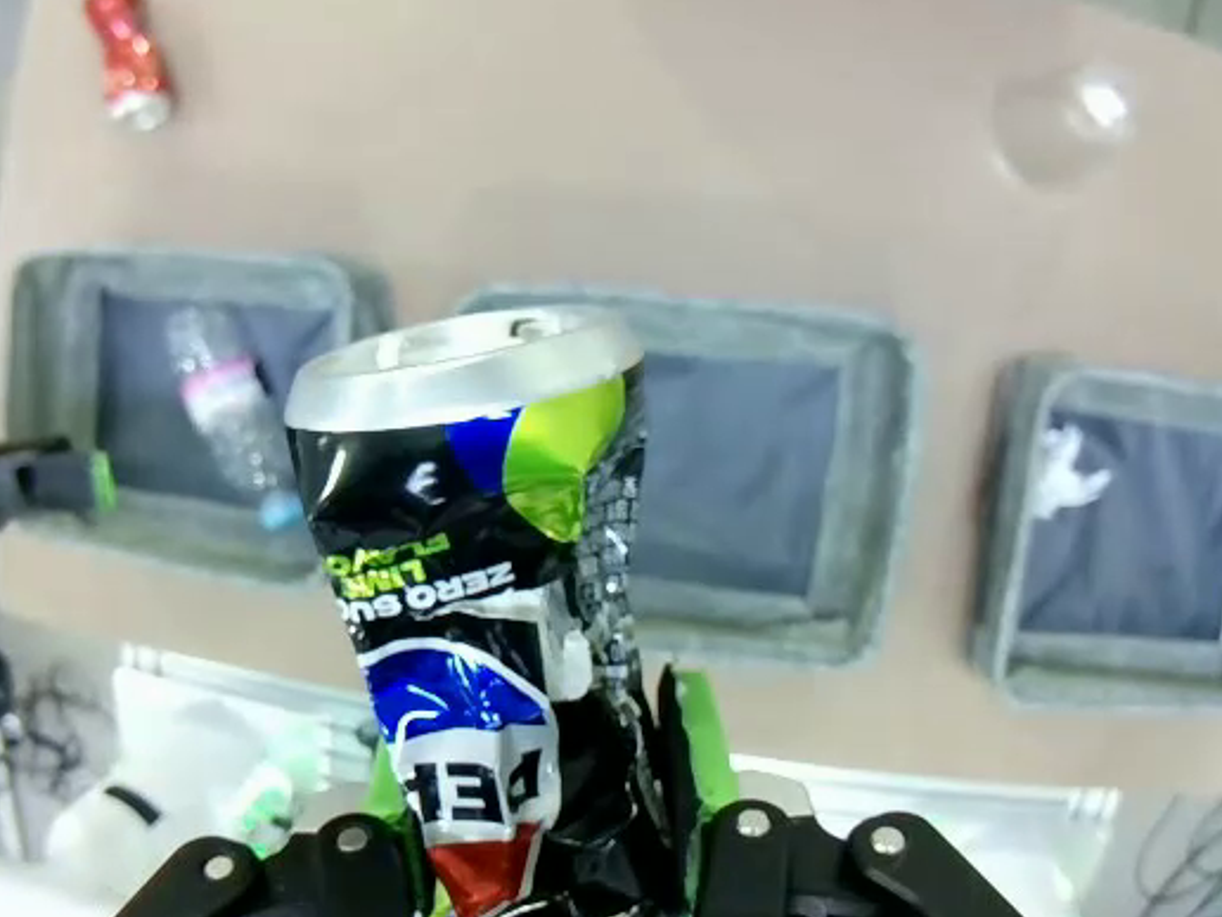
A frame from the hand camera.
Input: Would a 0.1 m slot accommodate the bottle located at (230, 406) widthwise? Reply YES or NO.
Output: YES.
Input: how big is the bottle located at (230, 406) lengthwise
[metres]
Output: Roughly 0.174 m.
